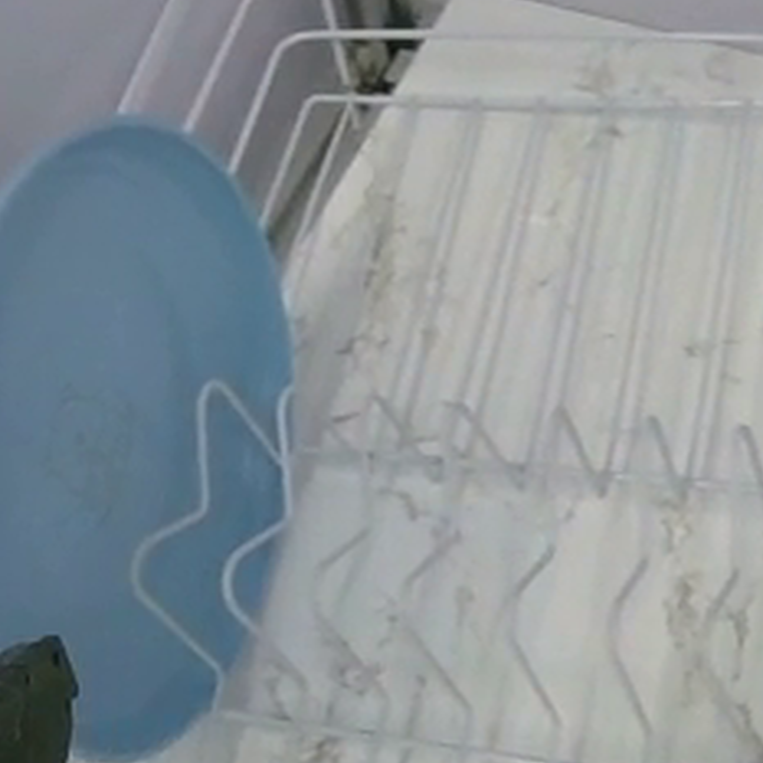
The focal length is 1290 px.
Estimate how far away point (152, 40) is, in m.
0.500
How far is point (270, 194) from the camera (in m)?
0.575
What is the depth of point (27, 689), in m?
0.134
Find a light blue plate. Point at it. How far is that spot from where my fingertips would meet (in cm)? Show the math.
Where the fingertips would meet: pixel (430, 669), depth ≈ 14.9 cm
Light blue plate: pixel (109, 289), depth ≈ 40.2 cm
Forward = object depth - fingertip depth = 40.2 - 14.9 = 25.3 cm
Right of the fingertips ≈ -10.3 cm
Down from the fingertips ≈ -8.7 cm
Distance = √(forward² + right² + down²) = √(25.3² + (-10.3)² + (-8.7)²) = 28.7 cm
